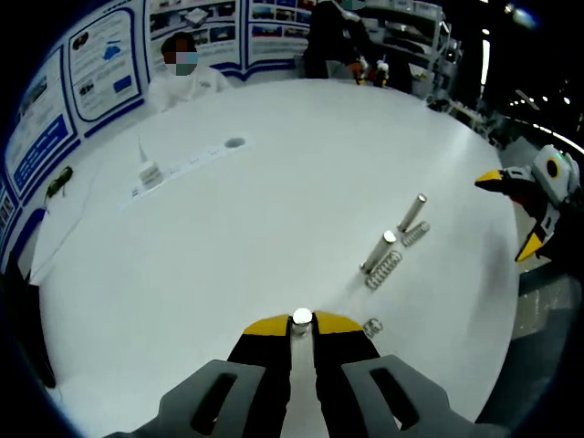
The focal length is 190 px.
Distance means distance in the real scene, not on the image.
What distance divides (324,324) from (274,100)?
2.126 feet

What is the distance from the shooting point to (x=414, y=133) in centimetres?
46.7

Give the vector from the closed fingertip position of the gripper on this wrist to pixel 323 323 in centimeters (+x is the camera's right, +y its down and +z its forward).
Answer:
(1.0, -0.7, -2.6)

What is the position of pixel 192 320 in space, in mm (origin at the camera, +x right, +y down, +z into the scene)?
(-97, 90, 145)

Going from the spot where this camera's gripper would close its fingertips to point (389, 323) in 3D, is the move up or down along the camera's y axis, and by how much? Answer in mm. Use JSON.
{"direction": "down", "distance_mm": 37}

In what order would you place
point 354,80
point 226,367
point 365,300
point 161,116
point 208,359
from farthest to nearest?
point 354,80 > point 161,116 > point 365,300 > point 208,359 > point 226,367

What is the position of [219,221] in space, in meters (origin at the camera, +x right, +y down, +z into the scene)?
(-0.093, -0.003, 0.220)

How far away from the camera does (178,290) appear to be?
6.35 inches

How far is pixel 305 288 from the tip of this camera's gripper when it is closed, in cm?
6.0

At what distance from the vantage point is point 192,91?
771 mm

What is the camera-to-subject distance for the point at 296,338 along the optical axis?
145 millimetres

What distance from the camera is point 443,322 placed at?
147mm

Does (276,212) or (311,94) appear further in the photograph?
(311,94)

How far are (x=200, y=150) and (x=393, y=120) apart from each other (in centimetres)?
57.5

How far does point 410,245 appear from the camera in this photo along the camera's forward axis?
211mm

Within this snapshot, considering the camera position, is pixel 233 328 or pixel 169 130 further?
pixel 169 130

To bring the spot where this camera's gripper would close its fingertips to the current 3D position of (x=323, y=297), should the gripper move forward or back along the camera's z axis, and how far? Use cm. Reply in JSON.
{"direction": "forward", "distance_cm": 5.4}

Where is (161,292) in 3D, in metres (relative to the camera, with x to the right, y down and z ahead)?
(-0.141, 0.071, 0.157)

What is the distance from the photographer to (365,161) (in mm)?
322

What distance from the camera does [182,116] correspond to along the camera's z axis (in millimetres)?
480

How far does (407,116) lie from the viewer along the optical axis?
598mm

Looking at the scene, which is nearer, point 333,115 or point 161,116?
point 333,115

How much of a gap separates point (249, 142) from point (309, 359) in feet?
1.163

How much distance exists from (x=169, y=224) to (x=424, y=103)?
1.637m

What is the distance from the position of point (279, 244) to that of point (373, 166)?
22.4 centimetres

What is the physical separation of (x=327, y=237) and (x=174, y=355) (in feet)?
0.663

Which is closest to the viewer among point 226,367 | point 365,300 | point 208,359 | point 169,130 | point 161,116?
point 226,367
